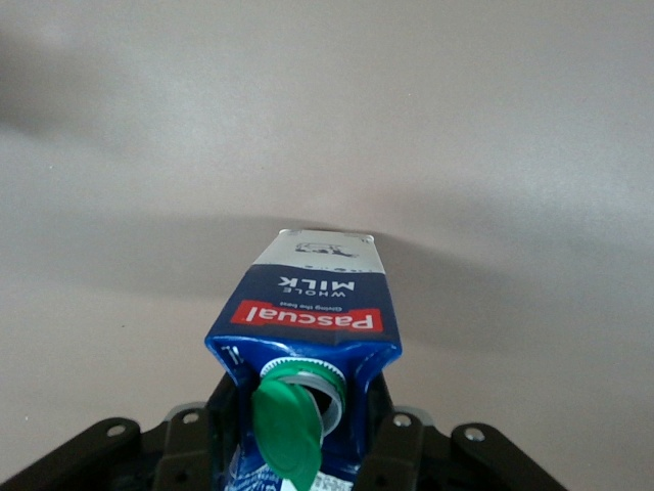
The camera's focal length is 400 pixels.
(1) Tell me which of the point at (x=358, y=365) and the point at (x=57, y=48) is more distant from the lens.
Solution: the point at (x=57, y=48)
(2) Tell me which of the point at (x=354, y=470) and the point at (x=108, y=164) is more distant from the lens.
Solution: the point at (x=108, y=164)
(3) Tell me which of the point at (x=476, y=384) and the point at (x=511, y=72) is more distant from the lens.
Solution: the point at (x=476, y=384)
